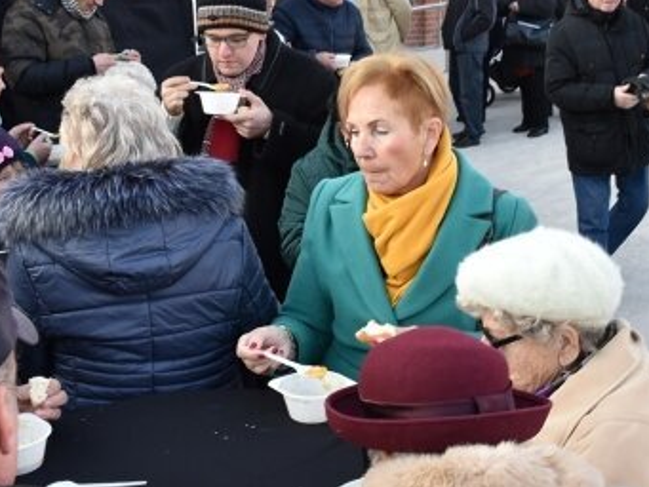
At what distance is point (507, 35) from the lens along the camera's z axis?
36.6 ft

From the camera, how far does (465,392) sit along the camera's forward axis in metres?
1.67

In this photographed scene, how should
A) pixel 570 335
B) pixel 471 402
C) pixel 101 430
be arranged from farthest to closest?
pixel 101 430
pixel 570 335
pixel 471 402

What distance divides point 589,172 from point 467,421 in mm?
4650

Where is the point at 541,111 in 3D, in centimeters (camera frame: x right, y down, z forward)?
(217, -132, 1073)

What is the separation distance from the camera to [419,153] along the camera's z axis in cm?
296

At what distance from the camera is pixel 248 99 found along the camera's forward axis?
4.18 metres

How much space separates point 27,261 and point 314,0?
524 cm

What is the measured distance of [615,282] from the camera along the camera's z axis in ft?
7.47

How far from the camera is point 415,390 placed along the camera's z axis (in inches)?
65.4

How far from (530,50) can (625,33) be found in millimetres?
4876

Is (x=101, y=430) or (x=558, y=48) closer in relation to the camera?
(x=101, y=430)

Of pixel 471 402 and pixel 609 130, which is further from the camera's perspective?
pixel 609 130

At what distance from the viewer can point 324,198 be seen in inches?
123

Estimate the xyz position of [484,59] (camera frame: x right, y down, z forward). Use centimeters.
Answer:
(154, -177, 1033)

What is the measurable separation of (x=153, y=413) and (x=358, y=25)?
5543 mm

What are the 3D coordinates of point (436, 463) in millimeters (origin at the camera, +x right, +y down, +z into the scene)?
(167, 326, 1601)

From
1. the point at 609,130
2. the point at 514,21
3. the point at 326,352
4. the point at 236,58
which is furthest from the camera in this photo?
the point at 514,21

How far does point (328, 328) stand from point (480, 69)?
7531 mm

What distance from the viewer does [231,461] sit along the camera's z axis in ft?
7.99

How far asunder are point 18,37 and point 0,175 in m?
2.27

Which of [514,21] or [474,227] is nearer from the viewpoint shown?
[474,227]

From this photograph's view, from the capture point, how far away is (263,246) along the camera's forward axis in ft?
14.6
